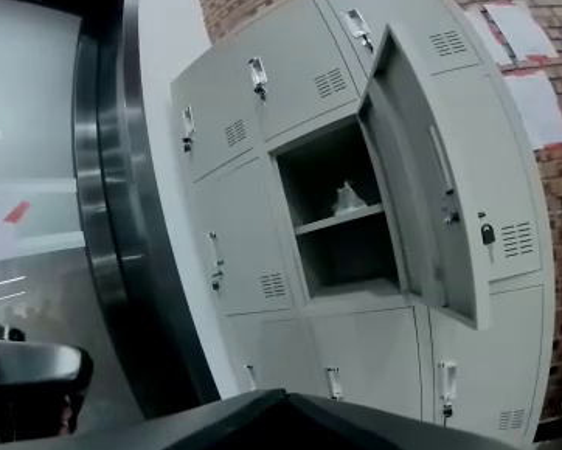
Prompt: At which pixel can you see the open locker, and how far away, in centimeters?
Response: (334, 253), 95.1 cm

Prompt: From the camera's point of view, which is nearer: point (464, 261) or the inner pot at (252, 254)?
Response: Not in this picture.

